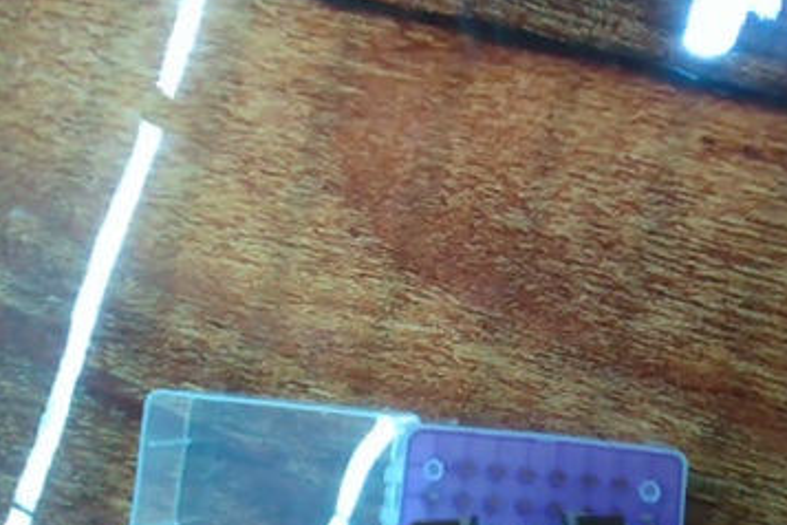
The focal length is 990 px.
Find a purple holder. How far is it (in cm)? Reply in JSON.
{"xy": [510, 477], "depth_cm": 28.6}
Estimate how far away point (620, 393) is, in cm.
33.2
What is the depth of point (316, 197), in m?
0.344
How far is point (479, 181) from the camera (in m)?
0.341
